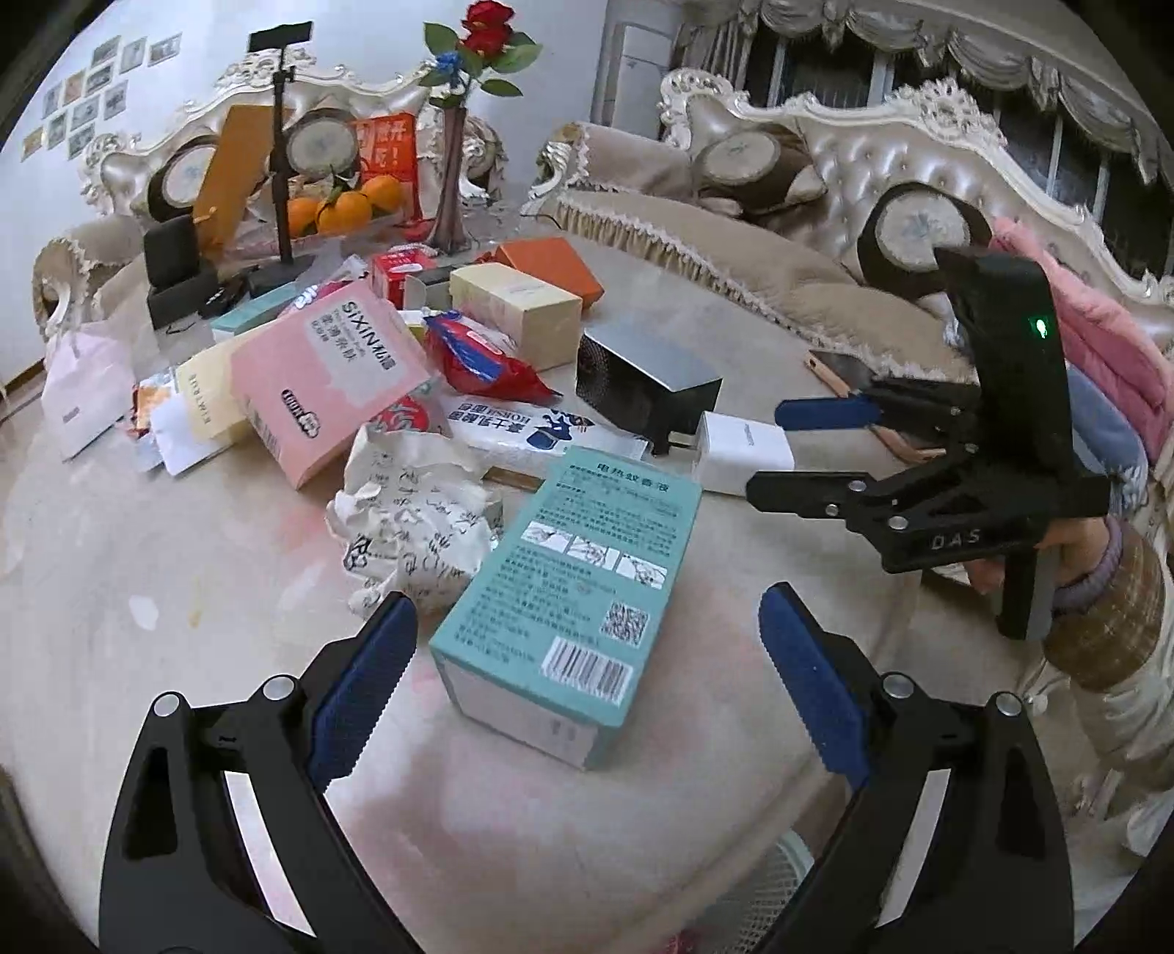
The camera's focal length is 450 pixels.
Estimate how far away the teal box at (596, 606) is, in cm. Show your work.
Real span ≈ 4.6 cm
Edge pixels: (486, 557), (657, 634)
Apparent span = sqrt((657 - 486)^2 + (634 - 557)^2) = 188 px
Depth = focal length * real span / apparent span = 450 * 4.6 / 188 = 11.0 cm
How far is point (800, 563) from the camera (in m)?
0.183
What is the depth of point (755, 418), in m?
0.271
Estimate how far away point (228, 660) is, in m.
0.115
